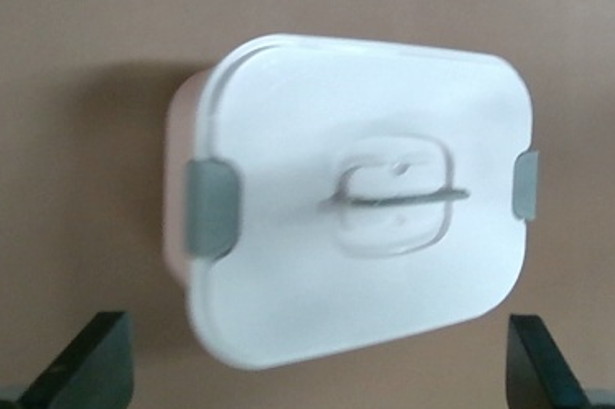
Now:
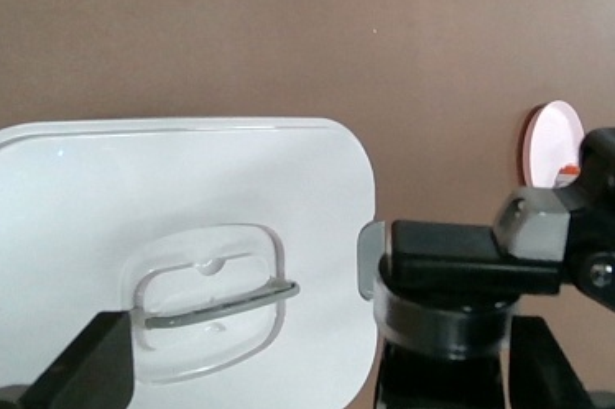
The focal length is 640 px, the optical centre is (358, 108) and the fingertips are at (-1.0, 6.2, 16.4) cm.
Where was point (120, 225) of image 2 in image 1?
[336, 124]
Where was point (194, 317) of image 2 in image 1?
[390, 203]
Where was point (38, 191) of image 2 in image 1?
[283, 88]
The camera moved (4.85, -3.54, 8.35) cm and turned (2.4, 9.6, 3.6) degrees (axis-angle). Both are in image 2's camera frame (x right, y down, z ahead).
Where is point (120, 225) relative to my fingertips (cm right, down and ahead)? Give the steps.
In image 1: (336, 124)
Lens distortion: small
With the camera's turn undone = (336, 124) rotated by (-2.4, -9.6, -3.6) degrees = (229, 156)
Disparity in x = 229 - 120 = 109 px
Pixels from centre = 229 - 358 = -129 px
Depth = (focal length * move right - pixels from centre * move ahead) / disparity = (640 * 4.85 - (-129) * 8.35) / 109 = (3104 - (-1077.15)) / 109 = 4181.15 / 109 = 38.4 cm
Right of the camera = (x - centre x) * depth / focal length = (120 - 358) * 38.4 / 640 = -14.3 cm
Down from the camera = (y - centre y) * depth / focal length = (225 - 108) * 38.4 / 640 = 7.0 cm
From the fingertips = (right, down, depth) - fingertips = (-14.3, 7.0, 38.4) - (-1.0, 6.2, 16.4) = (-13.3, 0.8, 22.0) cm
Would the fingertips close on that exact spot? no
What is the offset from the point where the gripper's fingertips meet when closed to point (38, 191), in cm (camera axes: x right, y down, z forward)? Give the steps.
In image 1: (283, 88)
Lens distortion: small
With the camera's turn undone = (283, 88) rotated by (-2.4, -9.6, -3.6) degrees = (171, 123)
Disparity in x = 171 - 38 = 133 px
Pixels from centre = 171 - 358 = -187 px
Depth = (focal length * move right - pixels from centre * move ahead) / disparity = (640 * 4.85 - (-187) * 8.35) / 133 = (3104 - (-1561.45)) / 133 = 4665.45 / 133 = 35.1 cm
Right of the camera ≈ -17.8 cm
Down from the camera ≈ 4.6 cm
From the fingertips = (right, down, depth) - fingertips = (-17.8, 4.6, 35.1) - (-1.0, 6.2, 16.4) = (-16.8, -1.6, 18.7) cm
Would the fingertips close on that exact spot? no
